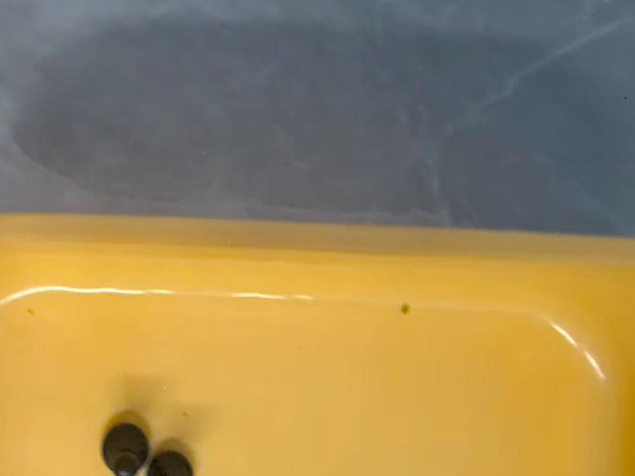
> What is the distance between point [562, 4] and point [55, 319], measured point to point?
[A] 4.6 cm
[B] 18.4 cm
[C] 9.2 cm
B
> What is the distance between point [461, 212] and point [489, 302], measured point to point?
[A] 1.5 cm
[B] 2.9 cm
B
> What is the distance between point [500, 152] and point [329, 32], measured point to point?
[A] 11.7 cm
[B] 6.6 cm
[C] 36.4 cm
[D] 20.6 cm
B
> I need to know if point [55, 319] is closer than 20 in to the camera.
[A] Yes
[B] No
A
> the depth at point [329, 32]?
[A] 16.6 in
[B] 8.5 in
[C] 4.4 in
B
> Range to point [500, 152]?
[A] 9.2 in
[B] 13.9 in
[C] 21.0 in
A
